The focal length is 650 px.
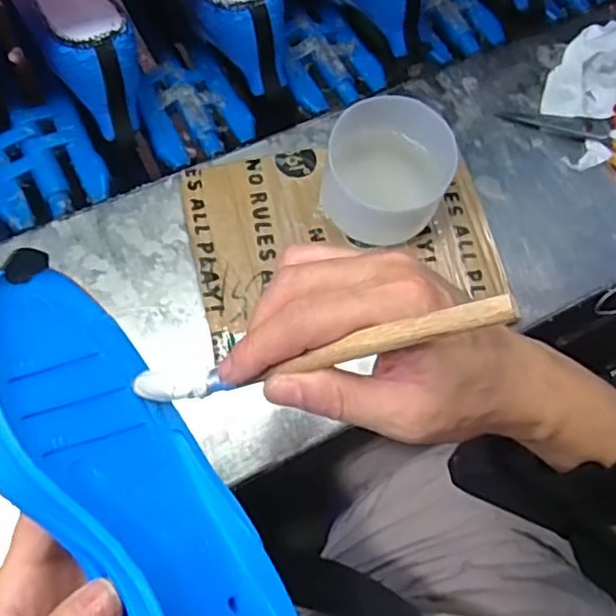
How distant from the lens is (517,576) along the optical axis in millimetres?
530

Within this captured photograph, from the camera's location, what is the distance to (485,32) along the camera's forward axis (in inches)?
26.20

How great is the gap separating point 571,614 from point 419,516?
129mm

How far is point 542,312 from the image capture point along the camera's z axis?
1.727ft

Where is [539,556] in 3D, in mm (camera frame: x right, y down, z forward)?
(189, 201, 564)

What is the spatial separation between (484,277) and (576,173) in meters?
0.145

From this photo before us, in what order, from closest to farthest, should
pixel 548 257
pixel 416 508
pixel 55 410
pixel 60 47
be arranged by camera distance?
pixel 55 410 → pixel 60 47 → pixel 548 257 → pixel 416 508

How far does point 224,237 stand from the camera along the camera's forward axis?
19.62 inches

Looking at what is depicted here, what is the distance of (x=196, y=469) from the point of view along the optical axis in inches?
12.35

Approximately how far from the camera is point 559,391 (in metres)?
0.300

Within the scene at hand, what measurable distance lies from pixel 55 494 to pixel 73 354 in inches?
2.86

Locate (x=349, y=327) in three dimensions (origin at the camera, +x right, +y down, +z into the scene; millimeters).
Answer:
(16, 7, 262)

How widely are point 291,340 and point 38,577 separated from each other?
0.150 metres

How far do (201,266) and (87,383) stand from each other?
19.5 centimetres

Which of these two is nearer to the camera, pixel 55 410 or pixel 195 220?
pixel 55 410

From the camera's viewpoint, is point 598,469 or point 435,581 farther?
point 435,581

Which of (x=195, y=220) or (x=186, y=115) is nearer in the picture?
(x=195, y=220)

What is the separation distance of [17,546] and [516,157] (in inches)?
18.65

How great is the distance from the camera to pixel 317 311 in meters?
0.263

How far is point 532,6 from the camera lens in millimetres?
647

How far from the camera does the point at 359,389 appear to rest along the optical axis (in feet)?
0.907

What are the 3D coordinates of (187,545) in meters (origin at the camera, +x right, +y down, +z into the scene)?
(-0.052, 0.100, 0.289)

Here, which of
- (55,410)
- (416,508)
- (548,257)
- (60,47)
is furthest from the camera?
(416,508)
